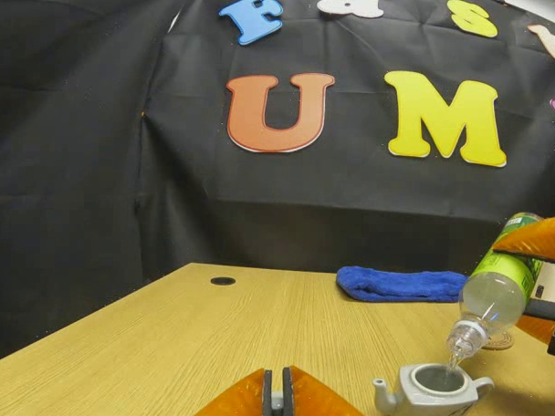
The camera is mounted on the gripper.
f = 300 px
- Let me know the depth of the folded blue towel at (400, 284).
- 48.4 cm
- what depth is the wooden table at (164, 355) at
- 23.2 cm
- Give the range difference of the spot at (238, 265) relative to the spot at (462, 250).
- 13.2 cm
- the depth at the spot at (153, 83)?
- 80.1 cm
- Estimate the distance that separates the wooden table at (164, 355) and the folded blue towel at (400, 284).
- 42.5 cm
